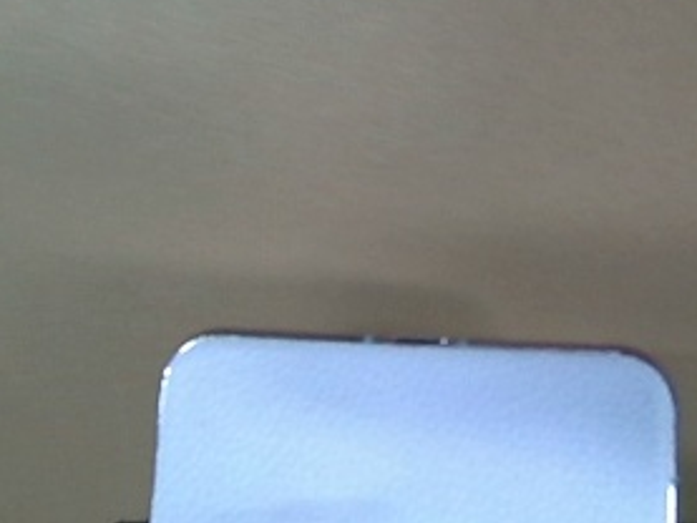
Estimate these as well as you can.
Find the depth of the phone at (416, 481). I need it in cm. Leave out the unit.
Answer: 14.2
Find the depth of the point at (59, 310). I need it in cm. Leave out the unit.
Answer: 21.4
Find the depth of the point at (242, 169). I need it in cm. Leave out the unit.
Answer: 20.3
Find the depth of the point at (368, 209). I need it in cm. Leave out the unit.
Answer: 19.9
Find the depth of the point at (496, 499). I need it in cm. Leave out the unit.
Answer: 14.0
Find the depth of the point at (469, 463). I need it in cm. Leave out the unit.
Answer: 14.1
Need depth of the point at (695, 177) from the camera. I need it in cm. Leave out the unit.
Answer: 18.5
how far the phone at (416, 481) from the point at (59, 310)
I need it in cm. Leave out the unit.
Answer: 10.3
